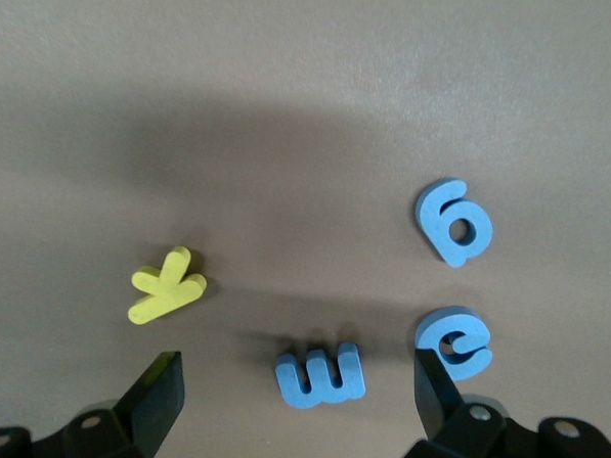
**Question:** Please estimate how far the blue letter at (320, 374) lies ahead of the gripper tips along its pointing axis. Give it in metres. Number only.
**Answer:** 0.005

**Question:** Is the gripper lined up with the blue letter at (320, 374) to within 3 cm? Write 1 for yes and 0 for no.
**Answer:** 1

